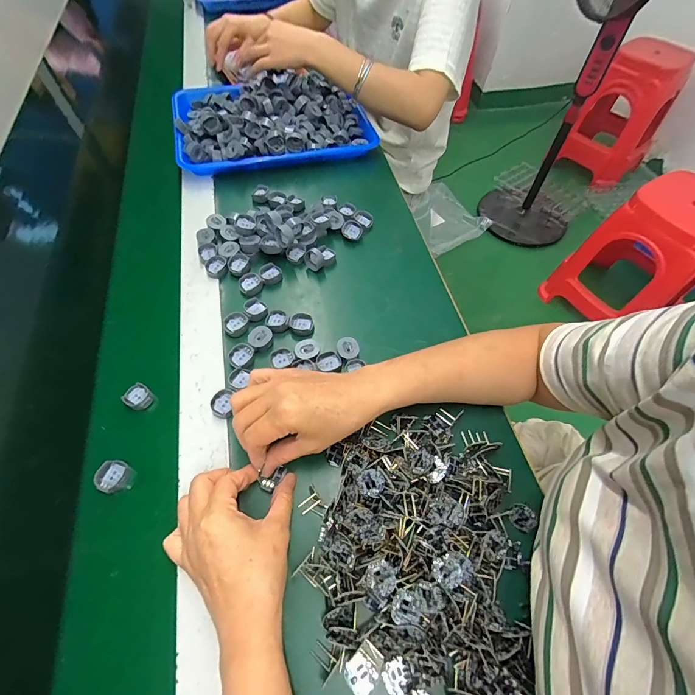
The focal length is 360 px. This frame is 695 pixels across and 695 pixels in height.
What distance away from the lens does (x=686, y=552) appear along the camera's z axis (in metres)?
0.214

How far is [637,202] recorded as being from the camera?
40.81 inches

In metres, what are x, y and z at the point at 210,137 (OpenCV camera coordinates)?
(-0.222, -0.341, 0.586)

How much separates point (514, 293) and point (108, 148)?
1.666m

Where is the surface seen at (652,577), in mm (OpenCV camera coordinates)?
(193, 146, 229)

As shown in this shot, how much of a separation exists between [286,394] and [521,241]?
1.541 m

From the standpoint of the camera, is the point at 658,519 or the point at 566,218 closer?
the point at 658,519

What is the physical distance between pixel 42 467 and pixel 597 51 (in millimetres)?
1852

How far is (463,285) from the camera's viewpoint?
145.4 cm

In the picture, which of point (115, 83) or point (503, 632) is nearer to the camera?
point (503, 632)

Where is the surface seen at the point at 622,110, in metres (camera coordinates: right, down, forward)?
(1.333, -1.150, 1.755)

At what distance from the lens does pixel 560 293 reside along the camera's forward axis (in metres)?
1.345

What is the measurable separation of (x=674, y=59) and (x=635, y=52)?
166 mm

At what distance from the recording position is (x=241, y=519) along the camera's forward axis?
11.21 inches

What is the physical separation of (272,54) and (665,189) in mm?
1115

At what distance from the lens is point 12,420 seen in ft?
2.560

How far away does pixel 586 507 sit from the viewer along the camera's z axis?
0.283m

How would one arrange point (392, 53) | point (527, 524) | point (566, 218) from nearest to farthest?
point (527, 524)
point (392, 53)
point (566, 218)

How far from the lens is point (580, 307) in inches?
52.37

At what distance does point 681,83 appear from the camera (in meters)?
1.475

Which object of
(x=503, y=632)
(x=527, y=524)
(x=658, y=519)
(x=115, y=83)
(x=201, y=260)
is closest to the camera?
(x=658, y=519)

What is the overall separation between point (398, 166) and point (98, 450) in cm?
81.0

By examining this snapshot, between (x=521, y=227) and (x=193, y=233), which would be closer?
(x=193, y=233)
